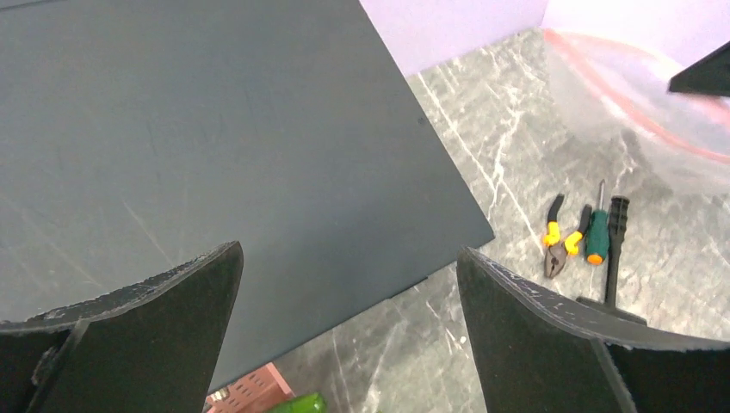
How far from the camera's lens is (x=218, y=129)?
23.8 cm

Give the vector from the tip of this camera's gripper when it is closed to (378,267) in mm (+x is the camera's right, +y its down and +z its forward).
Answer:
(15, 19, 85)

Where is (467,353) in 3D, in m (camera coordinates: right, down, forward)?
(0.120, 0.167, 0.427)

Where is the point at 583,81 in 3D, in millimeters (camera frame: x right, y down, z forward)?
(214, -125, 360)

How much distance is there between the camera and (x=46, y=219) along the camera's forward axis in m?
0.203

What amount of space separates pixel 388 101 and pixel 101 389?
241 mm

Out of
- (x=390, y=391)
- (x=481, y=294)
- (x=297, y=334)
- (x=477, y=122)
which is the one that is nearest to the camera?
(x=481, y=294)

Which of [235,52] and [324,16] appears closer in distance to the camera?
[235,52]

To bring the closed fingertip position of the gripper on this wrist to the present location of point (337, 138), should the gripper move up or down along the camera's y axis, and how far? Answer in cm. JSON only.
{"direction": "up", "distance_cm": 6.5}

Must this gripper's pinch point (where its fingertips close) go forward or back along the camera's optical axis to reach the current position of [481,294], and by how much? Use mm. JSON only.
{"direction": "back", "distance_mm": 33}

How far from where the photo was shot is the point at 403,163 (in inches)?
10.23

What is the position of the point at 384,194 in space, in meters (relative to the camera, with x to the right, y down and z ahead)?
(0.014, -0.010, 0.250)

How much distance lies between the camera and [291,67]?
0.262 metres

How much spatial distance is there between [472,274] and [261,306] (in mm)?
133

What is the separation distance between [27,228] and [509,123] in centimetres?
64.3

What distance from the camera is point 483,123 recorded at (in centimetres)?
64.7

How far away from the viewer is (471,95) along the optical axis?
0.691 m

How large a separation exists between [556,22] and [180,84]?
0.846 m

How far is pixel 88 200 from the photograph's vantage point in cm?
21.0

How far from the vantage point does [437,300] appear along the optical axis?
0.465 m

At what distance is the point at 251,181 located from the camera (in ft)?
0.766

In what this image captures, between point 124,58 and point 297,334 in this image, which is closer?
point 297,334

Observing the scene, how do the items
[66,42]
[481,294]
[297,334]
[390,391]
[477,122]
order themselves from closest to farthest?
[481,294] < [297,334] < [66,42] < [390,391] < [477,122]

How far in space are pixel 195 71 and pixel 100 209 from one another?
106mm

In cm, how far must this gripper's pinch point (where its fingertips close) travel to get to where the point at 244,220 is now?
10.1

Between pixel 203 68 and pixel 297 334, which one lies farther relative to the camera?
pixel 203 68

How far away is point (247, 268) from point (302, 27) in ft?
0.589
